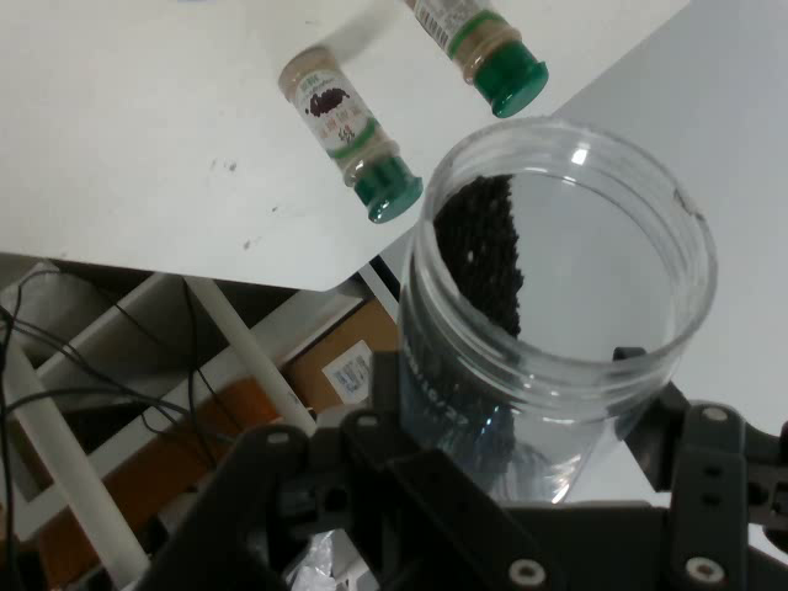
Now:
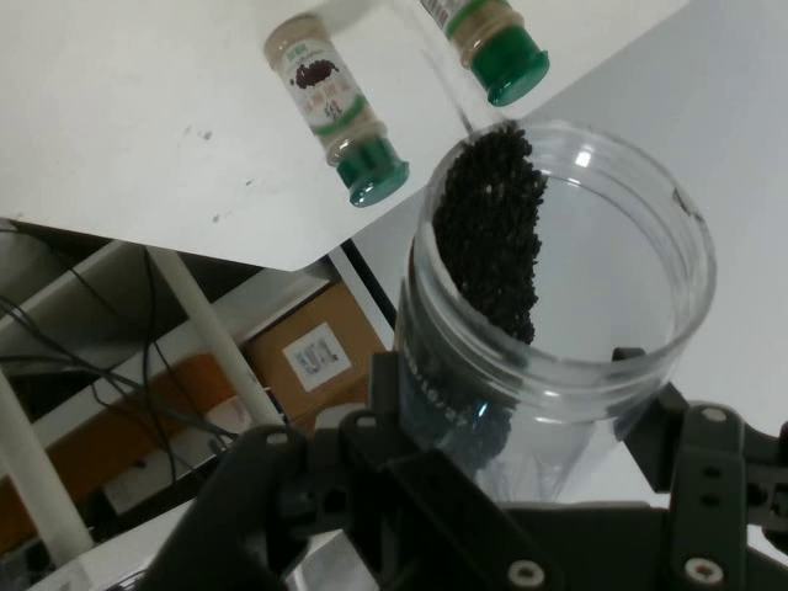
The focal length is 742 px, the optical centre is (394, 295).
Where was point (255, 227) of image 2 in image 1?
[284, 250]
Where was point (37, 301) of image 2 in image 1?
[85, 336]
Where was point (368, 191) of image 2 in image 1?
[385, 207]
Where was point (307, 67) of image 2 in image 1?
[319, 96]
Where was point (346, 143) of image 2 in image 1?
[361, 164]
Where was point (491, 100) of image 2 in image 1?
[495, 112]
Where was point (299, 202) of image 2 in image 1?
[325, 223]
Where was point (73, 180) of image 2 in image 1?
[111, 218]
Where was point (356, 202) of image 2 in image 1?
[374, 219]
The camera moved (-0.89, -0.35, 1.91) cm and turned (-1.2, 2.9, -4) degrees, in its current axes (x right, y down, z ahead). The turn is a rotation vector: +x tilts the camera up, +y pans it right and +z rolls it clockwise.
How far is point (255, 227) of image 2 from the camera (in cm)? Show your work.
Same point in image 1: (284, 250)
Lens distortion: small
Without the rotation = (284, 250) rotated by (1.2, -2.9, 4) degrees = (249, 225)
Disparity in x = 249 - 255 = -6 px, too small to triangulate
Depth by eye ≈ 64.9 cm
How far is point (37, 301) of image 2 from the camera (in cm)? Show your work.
Same point in image 1: (85, 336)
Lens distortion: small
Without the rotation = (85, 336) rotated by (1.2, -2.9, 4) degrees = (39, 298)
Disparity in y = 298 - 301 = -3 px, too small to triangulate
Depth by eye ≈ 129.0 cm
